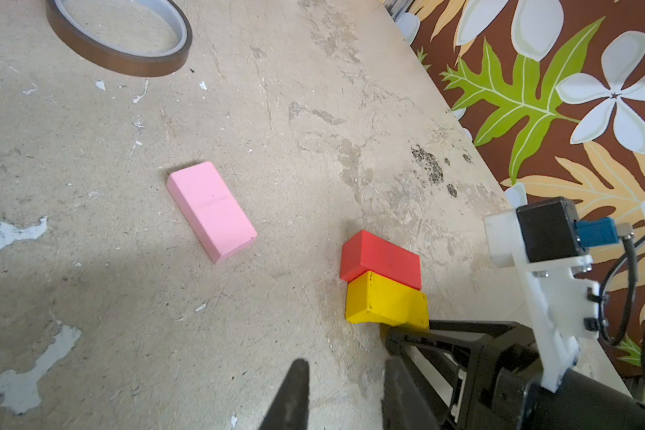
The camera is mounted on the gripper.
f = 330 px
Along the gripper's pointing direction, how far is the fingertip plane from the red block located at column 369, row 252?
Around 142 mm

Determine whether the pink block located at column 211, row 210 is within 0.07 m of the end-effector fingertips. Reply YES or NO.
NO

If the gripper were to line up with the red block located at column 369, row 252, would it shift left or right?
Right

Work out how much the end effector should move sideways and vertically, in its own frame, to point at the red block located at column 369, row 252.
Right 20 mm and down 61 mm

